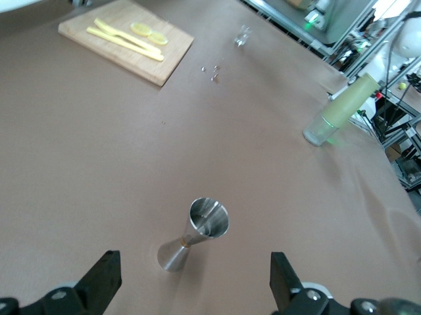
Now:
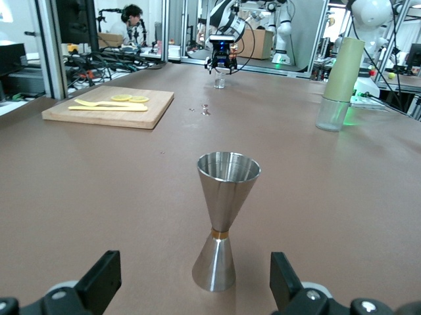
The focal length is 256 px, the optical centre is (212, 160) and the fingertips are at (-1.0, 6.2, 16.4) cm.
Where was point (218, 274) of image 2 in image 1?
[174, 263]
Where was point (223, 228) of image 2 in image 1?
[189, 242]
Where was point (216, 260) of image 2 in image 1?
[176, 255]
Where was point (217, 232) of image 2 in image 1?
[184, 243]
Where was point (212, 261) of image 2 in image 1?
[173, 255]
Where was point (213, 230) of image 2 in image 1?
[182, 239]
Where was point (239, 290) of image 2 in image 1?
[184, 274]
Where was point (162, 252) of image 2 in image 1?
[141, 230]
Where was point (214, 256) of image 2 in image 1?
[176, 253]
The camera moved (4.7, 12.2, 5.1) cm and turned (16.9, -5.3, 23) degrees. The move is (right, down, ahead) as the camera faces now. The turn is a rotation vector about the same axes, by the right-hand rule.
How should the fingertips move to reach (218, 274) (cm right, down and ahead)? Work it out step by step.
In image 1: (174, 263)
Lens distortion: small
Corrected for the turn = (174, 263) rotated by (-16.9, 5.3, -23) degrees = (261, 367)
Shift in y = 367 - 274 = 93 px
Pixels from centre = 367 - 160 = 207 px
Depth = (focal length * move down - pixels from centre * move ahead) / shift = (256 * 12.2 - 207 * 5.1) / 93 = (3123.2 - 1055.7) / 93 = 2067.5 / 93 = 22.2 cm
Right of the camera = (x - centre x) * depth / focal length = (218 - 212) * 22.2 / 256 = 0.5 cm
Down from the camera = (y - centre y) * depth / focal length = (274 - 160) * 22.2 / 256 = 9.9 cm
From the fingertips = (right, down, depth) - fingertips = (0.5, 9.9, 22.2) - (-1.0, 6.2, 16.4) = (1.5, 3.7, 5.8) cm
Between the fingers? no
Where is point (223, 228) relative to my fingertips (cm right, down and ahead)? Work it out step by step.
In image 1: (189, 242)
Lens distortion: small
Corrected for the turn = (189, 242) rotated by (-16.9, 5.3, -23) degrees = (267, 333)
Shift in y = 333 - 228 = 105 px
Pixels from centre = 333 - 160 = 173 px
Depth = (focal length * move down - pixels from centre * move ahead) / shift = (256 * 12.2 - 173 * 5.1) / 105 = (3123.2 - 882.3) / 105 = 2240.9 / 105 = 21.3 cm
Right of the camera = (x - centre x) * depth / focal length = (223 - 212) * 21.3 / 256 = 0.9 cm
Down from the camera = (y - centre y) * depth / focal length = (228 - 160) * 21.3 / 256 = 5.7 cm
From the fingertips = (right, down, depth) - fingertips = (0.9, 5.7, 21.3) - (-1.0, 6.2, 16.4) = (1.9, -0.5, 4.9) cm
Between the fingers? no
